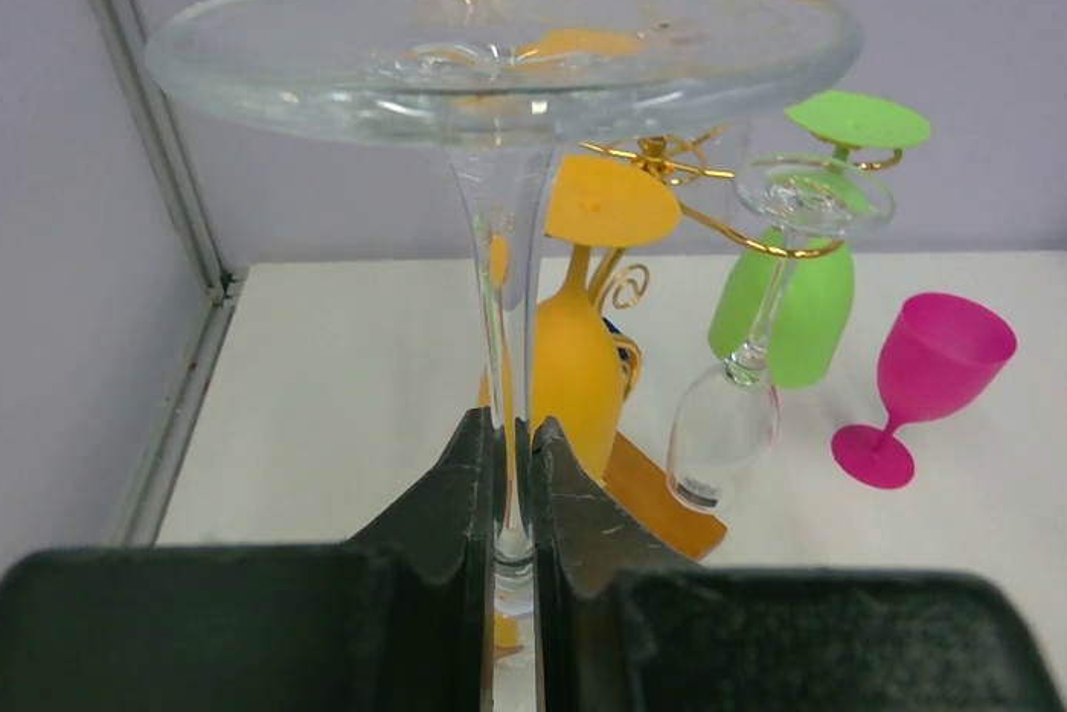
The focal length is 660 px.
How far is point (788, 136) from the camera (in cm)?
75.1
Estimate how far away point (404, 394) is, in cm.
65.5
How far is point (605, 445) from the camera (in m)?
0.357
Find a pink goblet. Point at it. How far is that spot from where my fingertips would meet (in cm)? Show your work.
Where the fingertips would meet: pixel (513, 432), depth ≈ 14.9 cm
Pink goblet: pixel (941, 327), depth ≈ 53.7 cm
Forward = object depth − fingertip depth = 53.7 − 14.9 = 38.8 cm
Right of the fingertips ≈ 35.2 cm
Down from the fingertips ≈ -3.5 cm
Total distance = √(forward² + right² + down²) = √(38.8² + 35.2² + (-3.5)²) = 52.5 cm
